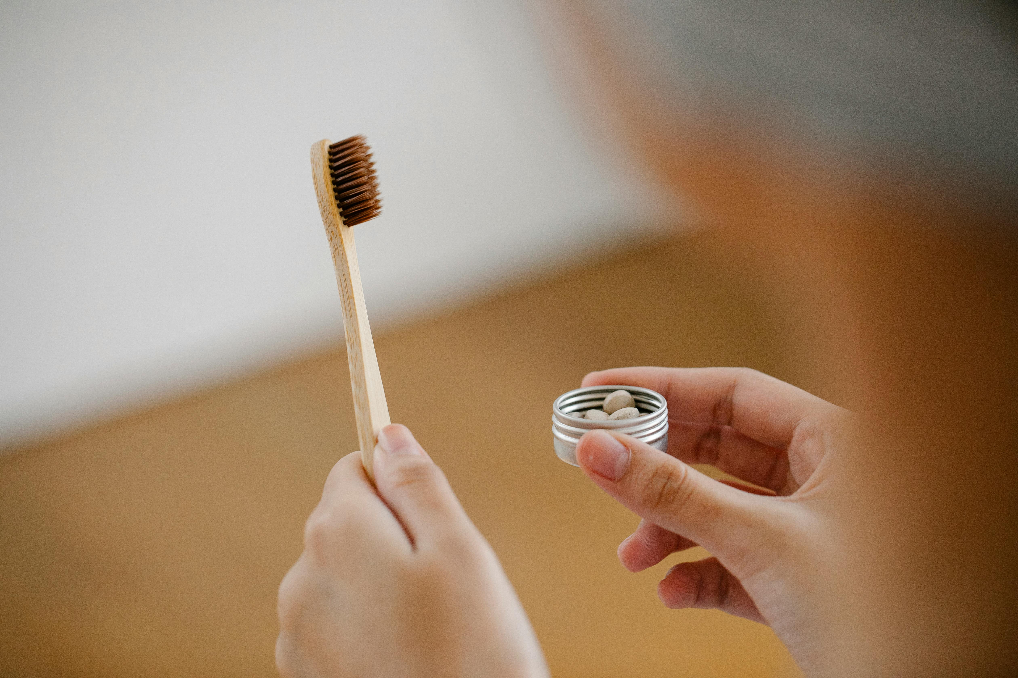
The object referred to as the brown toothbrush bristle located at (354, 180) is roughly 2.7 centimeters long.
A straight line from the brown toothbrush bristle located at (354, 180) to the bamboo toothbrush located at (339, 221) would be 1.5 centimeters long.
